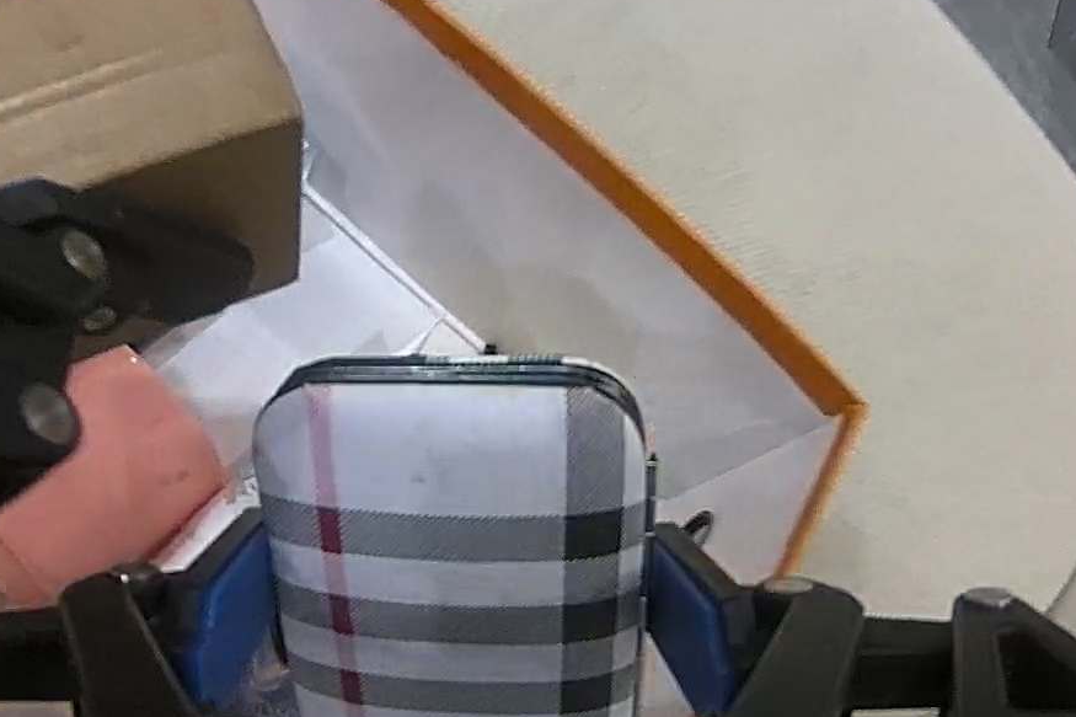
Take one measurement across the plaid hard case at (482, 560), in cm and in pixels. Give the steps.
Actual size ≈ 4.7 cm
Endpoints: (272, 564), (646, 557)
Size in the image = √((646 - 272)² + (564 - 557)²) = 374 px
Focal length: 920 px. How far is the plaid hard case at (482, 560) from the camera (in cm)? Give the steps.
Depth = focal length × actual size / size in the image = 920 × 4.7 / 374 = 11.6 cm
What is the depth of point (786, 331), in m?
0.246
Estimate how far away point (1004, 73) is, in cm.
129.0
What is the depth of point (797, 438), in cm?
26.0
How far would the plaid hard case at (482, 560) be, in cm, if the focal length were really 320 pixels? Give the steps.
Depth = focal length × actual size / size in the image = 320 × 4.7 / 374 = 4.0 cm
